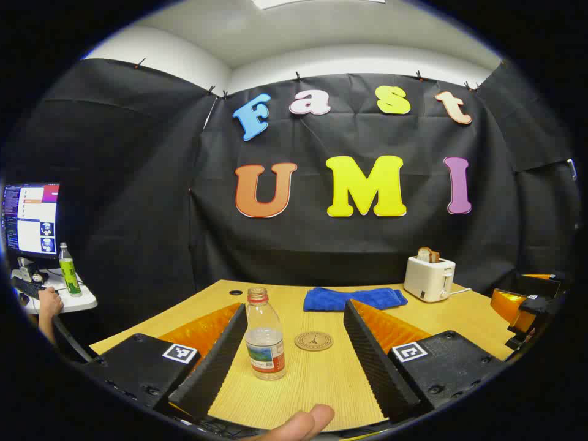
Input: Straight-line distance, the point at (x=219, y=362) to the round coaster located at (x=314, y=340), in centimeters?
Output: I get 36.2 cm.
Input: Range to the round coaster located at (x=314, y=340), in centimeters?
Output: Maybe 35.1 cm.
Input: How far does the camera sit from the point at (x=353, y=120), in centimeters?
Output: Maybe 78.4 cm.
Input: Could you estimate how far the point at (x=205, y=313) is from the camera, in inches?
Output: That's 18.3 in.
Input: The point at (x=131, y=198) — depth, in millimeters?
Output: I'd say 629 mm.
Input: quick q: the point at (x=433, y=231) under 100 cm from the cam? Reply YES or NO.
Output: YES
